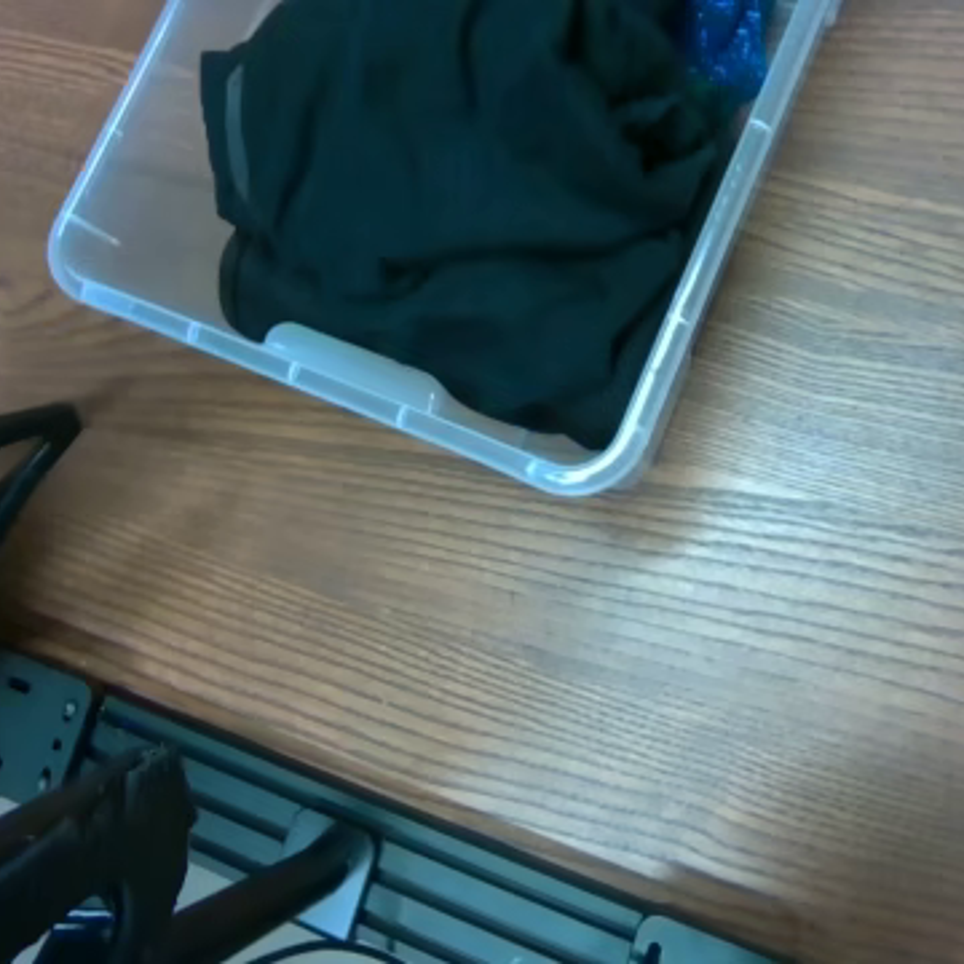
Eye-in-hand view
Depth-wise, along the approach, the sparkly garment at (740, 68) lies in front of the fingers by 14.4 inches.
Depth-wise, along the approach, the container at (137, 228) lies in front of the fingers by 13.2 inches.
I need to move sideways to line up with the sparkly garment, and the move is 2.6 inches to the right.
You point straight at the container after moving 8.3 inches to the left and 0.4 inches up.
